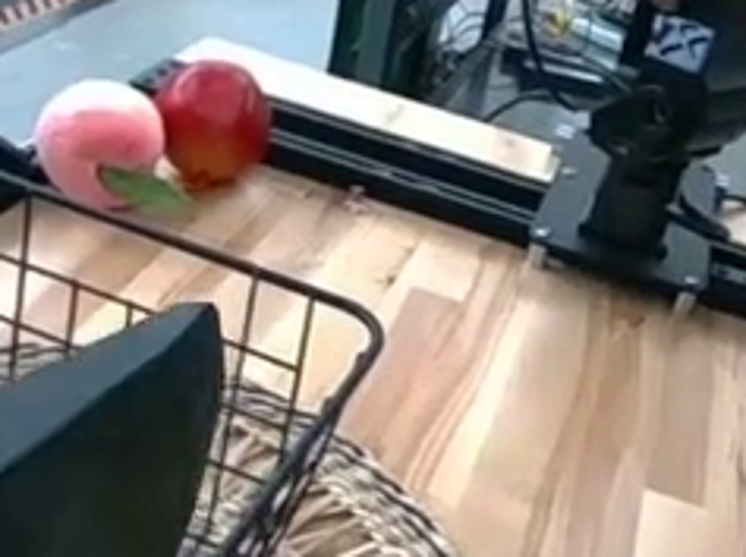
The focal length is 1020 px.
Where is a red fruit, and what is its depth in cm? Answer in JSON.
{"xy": [212, 99], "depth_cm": 68.1}
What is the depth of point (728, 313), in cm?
71.8
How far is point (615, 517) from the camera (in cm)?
51.7
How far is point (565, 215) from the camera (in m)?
0.735
